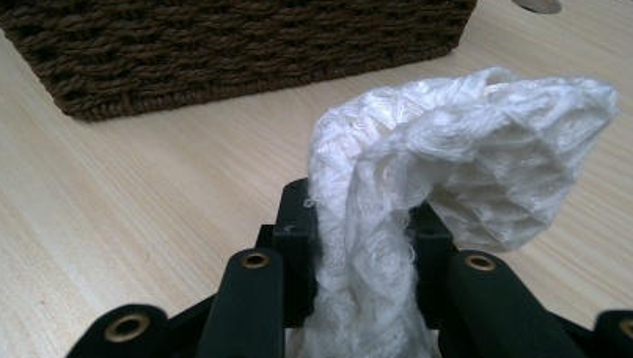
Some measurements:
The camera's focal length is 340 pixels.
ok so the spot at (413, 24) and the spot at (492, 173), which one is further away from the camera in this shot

the spot at (413, 24)

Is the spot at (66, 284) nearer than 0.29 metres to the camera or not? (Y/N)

Y

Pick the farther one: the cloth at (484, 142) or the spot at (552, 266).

the spot at (552, 266)

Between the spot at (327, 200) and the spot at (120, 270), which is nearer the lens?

the spot at (327, 200)

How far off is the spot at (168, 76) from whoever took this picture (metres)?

about 0.184 metres

